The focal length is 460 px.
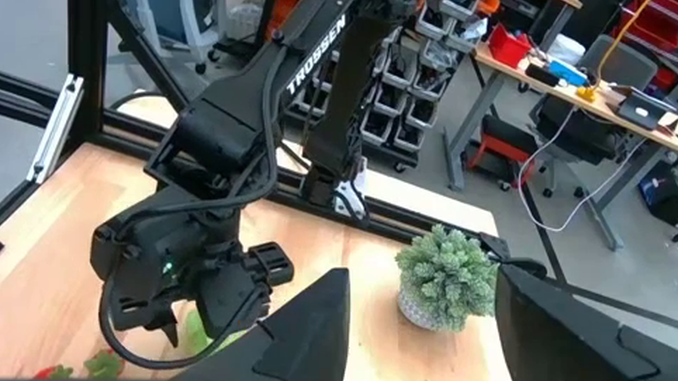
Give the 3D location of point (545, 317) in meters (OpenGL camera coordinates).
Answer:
(0.036, -0.022, -0.075)

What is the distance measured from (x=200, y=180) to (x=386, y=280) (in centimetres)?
40.8

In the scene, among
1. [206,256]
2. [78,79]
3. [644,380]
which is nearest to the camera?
[644,380]

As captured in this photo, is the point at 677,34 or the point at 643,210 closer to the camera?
the point at 643,210

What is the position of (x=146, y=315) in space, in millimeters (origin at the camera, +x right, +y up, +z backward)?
(-164, -108, -400)

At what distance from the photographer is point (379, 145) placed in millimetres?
2527

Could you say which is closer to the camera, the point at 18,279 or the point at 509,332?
the point at 509,332

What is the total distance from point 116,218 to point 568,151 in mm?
3035

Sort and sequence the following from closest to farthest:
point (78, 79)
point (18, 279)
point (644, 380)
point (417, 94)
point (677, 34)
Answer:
1. point (644, 380)
2. point (18, 279)
3. point (78, 79)
4. point (417, 94)
5. point (677, 34)

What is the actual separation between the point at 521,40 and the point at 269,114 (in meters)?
2.223

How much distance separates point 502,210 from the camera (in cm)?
272.6

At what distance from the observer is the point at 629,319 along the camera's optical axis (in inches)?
90.94

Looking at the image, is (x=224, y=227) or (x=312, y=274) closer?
(x=224, y=227)

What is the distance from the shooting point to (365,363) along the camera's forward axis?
0.576m

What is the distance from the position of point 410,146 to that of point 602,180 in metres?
1.822

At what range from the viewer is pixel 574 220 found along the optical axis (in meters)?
2.959

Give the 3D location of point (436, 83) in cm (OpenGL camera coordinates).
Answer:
(50.0, 54.1, -228.8)

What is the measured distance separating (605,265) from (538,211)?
1.699 feet

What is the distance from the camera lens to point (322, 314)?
0.078m

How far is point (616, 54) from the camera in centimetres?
277.5

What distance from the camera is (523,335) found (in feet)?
0.276

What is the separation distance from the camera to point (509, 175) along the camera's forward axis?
114.93 inches

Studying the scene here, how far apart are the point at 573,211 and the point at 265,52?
3134 mm
